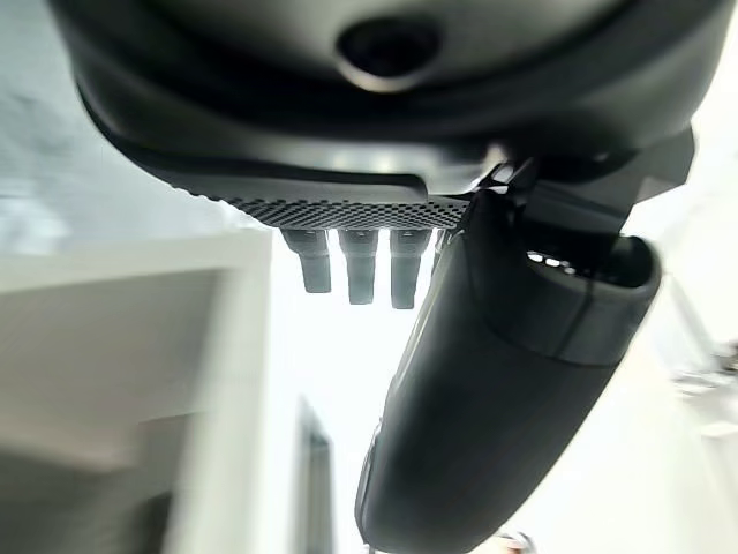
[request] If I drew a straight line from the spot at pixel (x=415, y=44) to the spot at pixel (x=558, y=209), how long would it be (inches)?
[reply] About 1.4 inches.
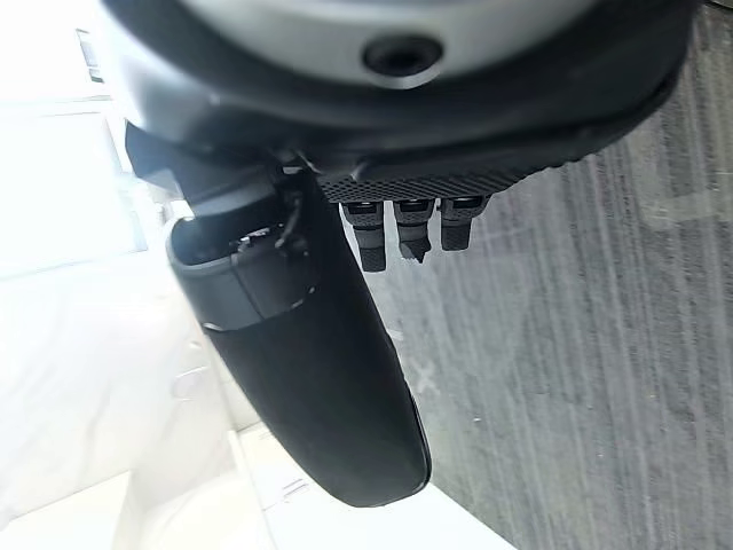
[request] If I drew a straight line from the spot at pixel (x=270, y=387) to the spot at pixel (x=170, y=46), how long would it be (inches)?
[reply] About 2.3 inches.
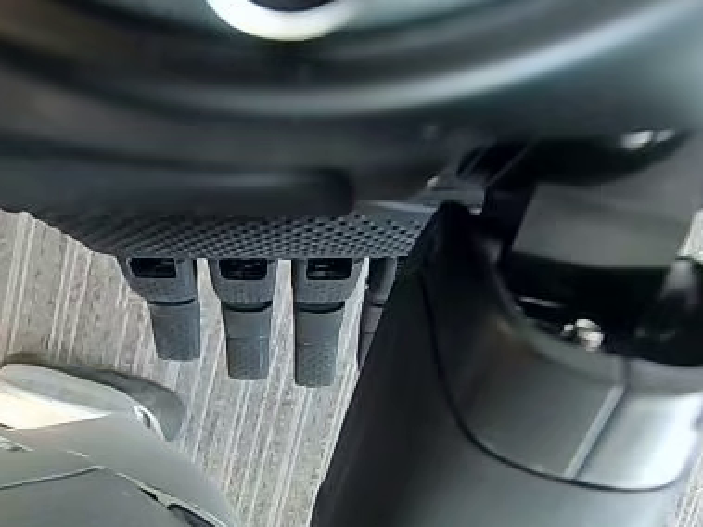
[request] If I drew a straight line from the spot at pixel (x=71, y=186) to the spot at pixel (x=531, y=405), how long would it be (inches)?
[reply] About 2.1 inches.
